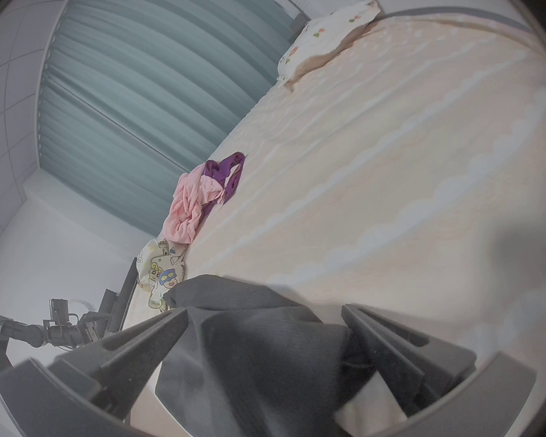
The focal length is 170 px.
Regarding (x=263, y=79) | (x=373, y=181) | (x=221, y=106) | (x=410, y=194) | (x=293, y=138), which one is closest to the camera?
(x=410, y=194)

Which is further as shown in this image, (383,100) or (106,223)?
(106,223)

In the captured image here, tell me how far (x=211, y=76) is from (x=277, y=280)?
160.9cm

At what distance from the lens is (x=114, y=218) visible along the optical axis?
203.5 cm

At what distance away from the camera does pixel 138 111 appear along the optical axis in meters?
1.147

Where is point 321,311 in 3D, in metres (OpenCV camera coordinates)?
(0.034, 0.062, 0.102)

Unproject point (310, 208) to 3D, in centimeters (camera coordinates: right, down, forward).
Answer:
(3.6, -1.0, 16.1)

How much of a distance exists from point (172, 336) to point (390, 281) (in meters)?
0.121

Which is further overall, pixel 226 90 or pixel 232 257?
pixel 226 90

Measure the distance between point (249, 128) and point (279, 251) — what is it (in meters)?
0.627

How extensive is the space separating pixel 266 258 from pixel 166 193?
7.151 feet

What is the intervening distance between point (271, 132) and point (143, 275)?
0.458m

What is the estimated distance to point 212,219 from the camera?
36.2 cm

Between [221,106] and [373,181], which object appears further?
[221,106]

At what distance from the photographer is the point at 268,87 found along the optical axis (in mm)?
1199

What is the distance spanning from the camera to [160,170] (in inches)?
64.21

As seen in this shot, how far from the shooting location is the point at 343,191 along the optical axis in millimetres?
141

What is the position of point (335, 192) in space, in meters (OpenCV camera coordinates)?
(0.057, -0.024, 0.149)

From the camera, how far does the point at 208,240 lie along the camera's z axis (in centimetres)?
32.3

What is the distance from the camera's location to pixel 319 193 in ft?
0.532

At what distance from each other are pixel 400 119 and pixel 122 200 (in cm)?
283.1

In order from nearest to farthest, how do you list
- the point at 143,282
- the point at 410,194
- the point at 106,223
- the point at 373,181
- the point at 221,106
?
the point at 410,194
the point at 373,181
the point at 143,282
the point at 221,106
the point at 106,223

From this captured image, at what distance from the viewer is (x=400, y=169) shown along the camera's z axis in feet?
0.355
